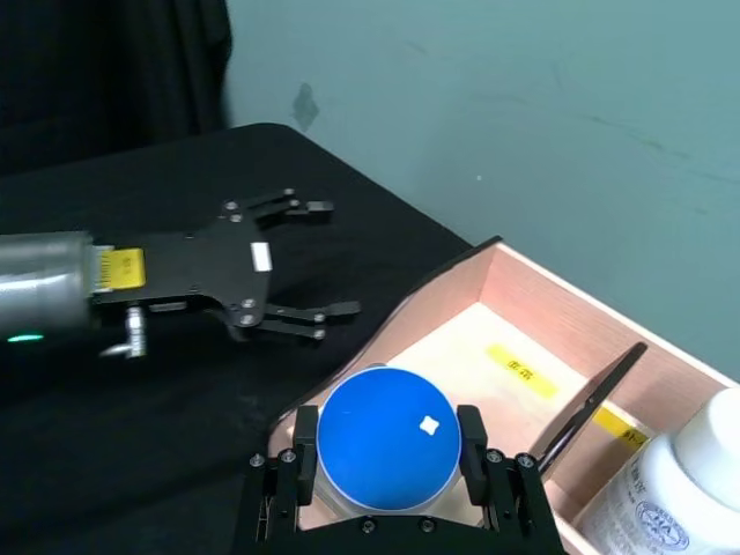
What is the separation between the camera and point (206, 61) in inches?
31.06

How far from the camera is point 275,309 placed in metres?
0.266

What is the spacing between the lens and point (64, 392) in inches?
13.74

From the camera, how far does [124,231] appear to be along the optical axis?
50.0cm

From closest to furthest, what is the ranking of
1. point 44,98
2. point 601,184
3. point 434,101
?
1. point 601,184
2. point 434,101
3. point 44,98

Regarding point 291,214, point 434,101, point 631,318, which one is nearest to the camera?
point 291,214

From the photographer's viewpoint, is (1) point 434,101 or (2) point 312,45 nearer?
(1) point 434,101

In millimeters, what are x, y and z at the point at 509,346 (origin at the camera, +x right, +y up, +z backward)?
(96, -47, -309)

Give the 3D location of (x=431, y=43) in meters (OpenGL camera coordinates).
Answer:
(0.068, 0.249, -0.480)

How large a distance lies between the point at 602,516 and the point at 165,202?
0.543 metres

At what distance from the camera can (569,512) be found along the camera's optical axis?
0.256 metres

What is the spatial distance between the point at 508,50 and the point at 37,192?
0.569m

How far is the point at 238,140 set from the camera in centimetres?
69.7

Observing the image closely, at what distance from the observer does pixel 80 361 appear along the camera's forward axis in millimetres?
372

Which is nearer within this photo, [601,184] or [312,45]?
[601,184]

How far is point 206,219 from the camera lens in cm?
53.7

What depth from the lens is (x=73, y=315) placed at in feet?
0.774

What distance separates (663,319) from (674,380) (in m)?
0.185

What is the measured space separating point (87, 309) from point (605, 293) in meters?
0.428

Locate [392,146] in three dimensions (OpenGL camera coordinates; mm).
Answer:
(33, 171, -589)

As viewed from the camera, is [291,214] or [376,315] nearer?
[291,214]

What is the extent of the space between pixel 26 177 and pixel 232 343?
41.9 cm

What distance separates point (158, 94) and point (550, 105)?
683 mm
